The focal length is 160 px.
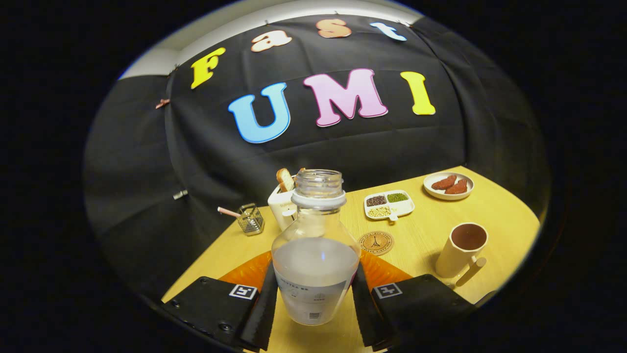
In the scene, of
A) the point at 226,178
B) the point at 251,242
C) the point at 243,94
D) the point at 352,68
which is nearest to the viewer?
the point at 251,242

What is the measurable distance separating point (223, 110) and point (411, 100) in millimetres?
968

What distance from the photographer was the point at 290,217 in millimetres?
389

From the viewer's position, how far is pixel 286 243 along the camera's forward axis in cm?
9.7

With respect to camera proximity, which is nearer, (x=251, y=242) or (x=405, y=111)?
(x=251, y=242)

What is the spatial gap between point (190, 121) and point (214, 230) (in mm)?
801

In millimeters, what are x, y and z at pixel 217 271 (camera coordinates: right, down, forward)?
(-296, 298, 332)

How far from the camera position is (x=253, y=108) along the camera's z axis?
2.131ft

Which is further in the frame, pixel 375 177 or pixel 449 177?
pixel 375 177

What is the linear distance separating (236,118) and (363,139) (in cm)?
62.5

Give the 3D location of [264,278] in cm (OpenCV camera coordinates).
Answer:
(-3.5, 7.3, 8.5)

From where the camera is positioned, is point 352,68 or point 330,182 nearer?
point 330,182

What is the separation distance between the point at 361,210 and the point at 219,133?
0.787 meters

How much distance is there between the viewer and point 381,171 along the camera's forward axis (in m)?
0.733

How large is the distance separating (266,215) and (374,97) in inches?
31.29

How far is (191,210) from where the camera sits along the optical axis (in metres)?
0.782

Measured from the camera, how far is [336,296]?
89 mm

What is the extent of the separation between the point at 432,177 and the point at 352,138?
400mm

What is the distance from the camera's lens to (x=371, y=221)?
44.1 centimetres

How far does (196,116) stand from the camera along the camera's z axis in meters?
0.650

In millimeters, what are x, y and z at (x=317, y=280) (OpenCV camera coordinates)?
(0, 67, 79)

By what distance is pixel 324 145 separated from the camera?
702mm

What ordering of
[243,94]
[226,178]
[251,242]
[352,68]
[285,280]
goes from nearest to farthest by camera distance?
[285,280] → [251,242] → [352,68] → [243,94] → [226,178]
